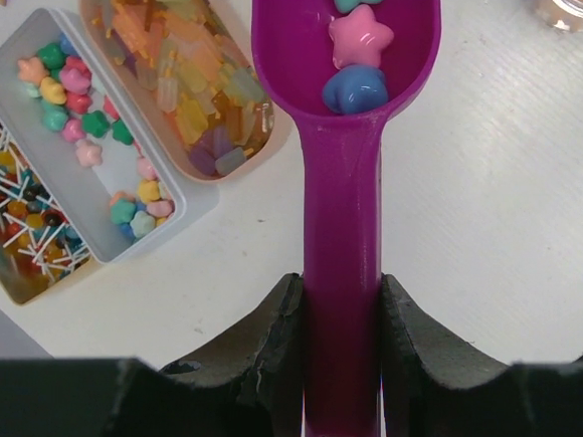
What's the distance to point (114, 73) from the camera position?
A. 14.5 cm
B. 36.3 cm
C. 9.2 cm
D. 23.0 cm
B.

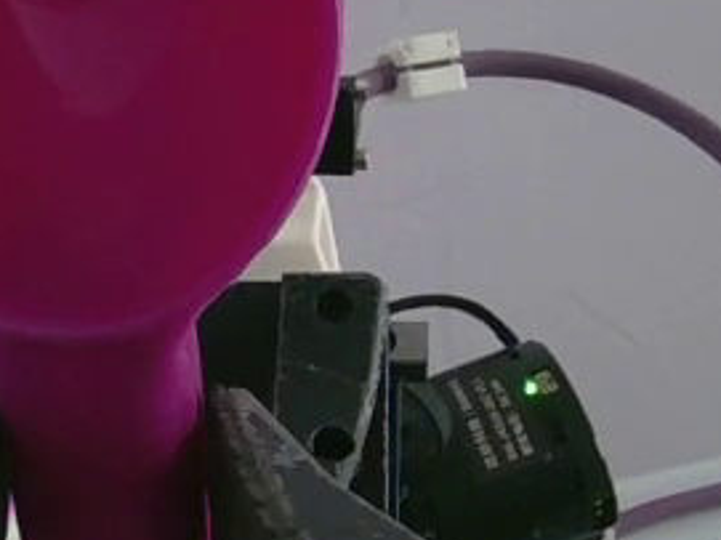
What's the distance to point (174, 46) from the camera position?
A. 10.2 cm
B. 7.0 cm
A.

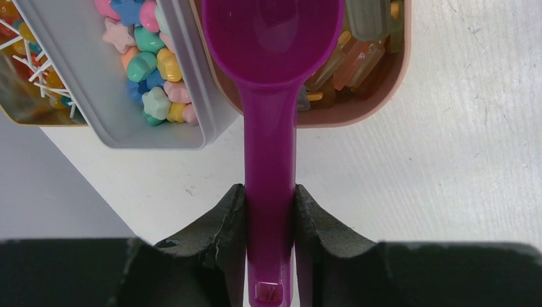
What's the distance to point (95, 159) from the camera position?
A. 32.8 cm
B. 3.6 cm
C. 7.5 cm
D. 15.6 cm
A.

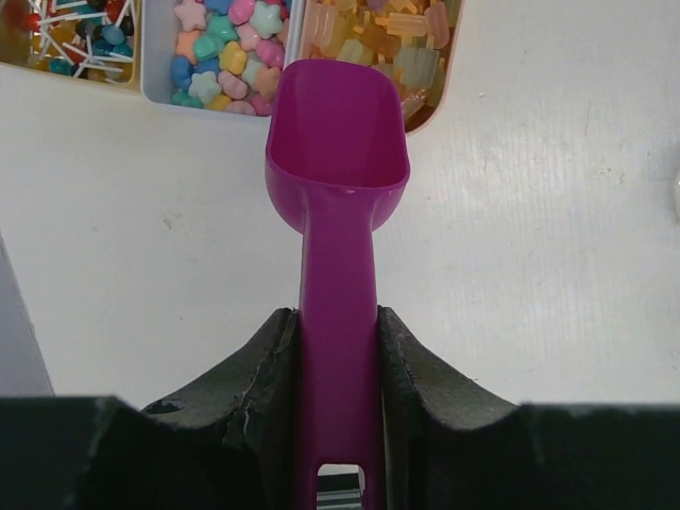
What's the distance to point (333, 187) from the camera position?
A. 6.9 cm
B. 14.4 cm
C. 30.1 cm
B.

